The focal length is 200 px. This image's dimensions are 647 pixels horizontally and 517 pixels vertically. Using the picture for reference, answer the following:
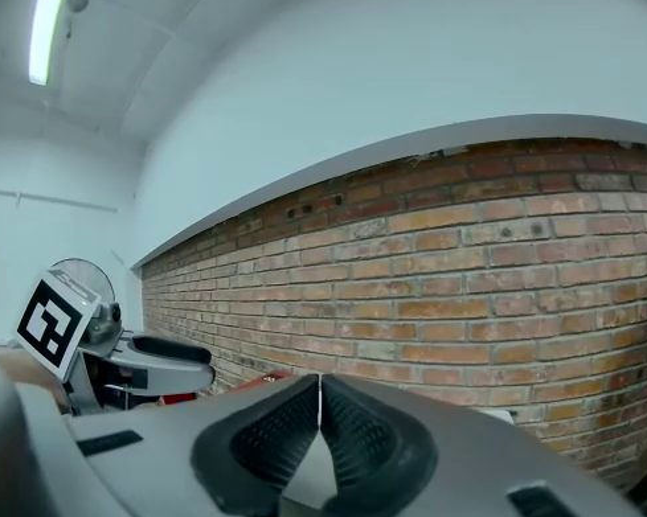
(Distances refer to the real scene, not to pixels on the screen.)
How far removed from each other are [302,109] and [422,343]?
2.458 ft

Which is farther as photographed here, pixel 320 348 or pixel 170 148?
pixel 170 148

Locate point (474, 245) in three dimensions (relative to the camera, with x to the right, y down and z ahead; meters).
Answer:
(0.357, -0.035, 0.408)

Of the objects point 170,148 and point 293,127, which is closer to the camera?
point 293,127

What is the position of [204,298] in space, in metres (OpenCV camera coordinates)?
(-0.638, 0.207, 0.966)

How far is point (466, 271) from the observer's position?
1.357 feet

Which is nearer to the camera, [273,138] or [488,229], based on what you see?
[488,229]

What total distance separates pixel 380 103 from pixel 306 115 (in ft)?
0.736

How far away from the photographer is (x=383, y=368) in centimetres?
48.9

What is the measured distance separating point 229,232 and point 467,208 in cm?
91.7

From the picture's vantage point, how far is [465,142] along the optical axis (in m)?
0.381

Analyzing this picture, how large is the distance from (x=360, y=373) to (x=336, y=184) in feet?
1.896

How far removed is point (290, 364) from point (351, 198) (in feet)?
1.932

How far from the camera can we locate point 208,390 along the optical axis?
922 millimetres

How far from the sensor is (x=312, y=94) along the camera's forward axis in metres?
0.525

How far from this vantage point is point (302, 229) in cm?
66.8

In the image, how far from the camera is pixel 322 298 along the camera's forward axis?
0.606 m

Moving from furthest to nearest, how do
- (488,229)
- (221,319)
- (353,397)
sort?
1. (221,319)
2. (488,229)
3. (353,397)

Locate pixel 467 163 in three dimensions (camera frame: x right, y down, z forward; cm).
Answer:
(36.7, -24.9, 42.3)

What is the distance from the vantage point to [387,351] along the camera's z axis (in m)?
0.490

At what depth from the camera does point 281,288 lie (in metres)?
0.692

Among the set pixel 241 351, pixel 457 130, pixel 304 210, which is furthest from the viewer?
pixel 241 351

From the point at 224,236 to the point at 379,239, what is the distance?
0.734 meters
